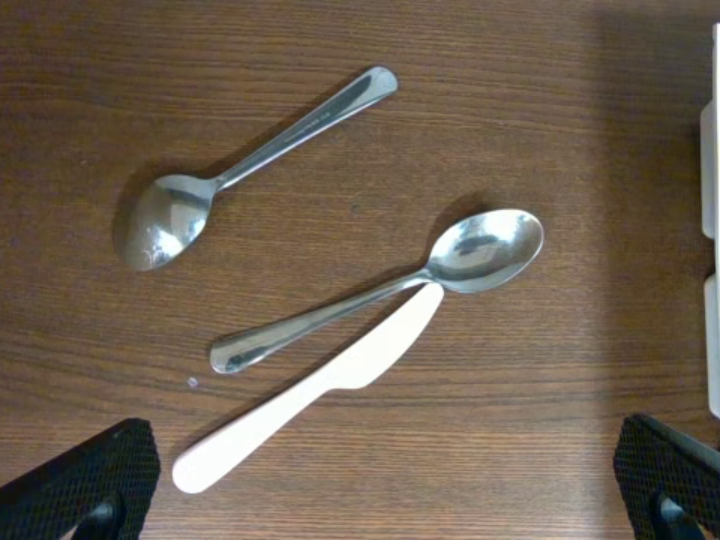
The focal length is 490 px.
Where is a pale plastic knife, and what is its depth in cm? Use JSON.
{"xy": [350, 372], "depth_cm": 27.0}
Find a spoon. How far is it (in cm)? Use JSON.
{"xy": [489, 245], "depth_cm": 27.8}
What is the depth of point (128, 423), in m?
0.088
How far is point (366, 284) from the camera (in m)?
0.278
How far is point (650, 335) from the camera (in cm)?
28.2
